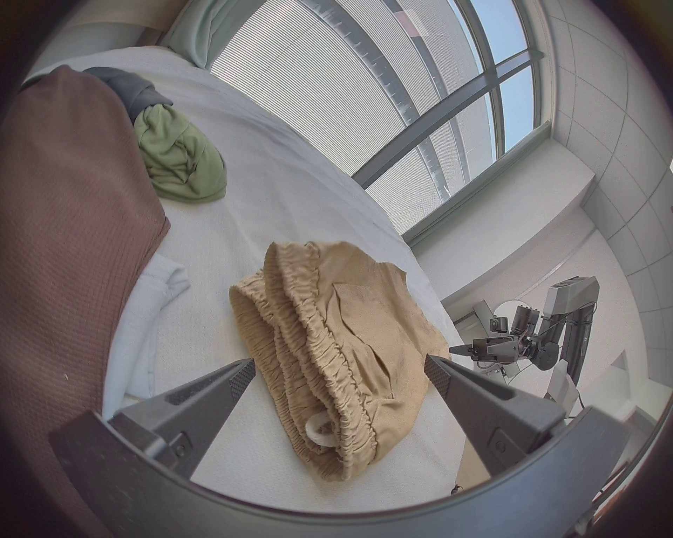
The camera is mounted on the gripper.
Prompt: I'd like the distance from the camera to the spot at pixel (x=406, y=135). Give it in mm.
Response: Roughly 1179 mm from the viewpoint.

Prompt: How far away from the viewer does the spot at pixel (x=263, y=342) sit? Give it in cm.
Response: Its depth is about 11.1 cm.

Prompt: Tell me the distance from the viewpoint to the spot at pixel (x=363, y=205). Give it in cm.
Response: 82.3 cm, roughly.

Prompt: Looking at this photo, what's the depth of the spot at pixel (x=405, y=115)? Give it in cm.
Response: I'd estimate 108.1 cm.

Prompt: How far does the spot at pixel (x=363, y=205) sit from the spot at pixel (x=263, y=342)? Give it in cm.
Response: It comes to 81.2 cm.

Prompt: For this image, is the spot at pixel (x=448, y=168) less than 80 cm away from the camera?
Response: no

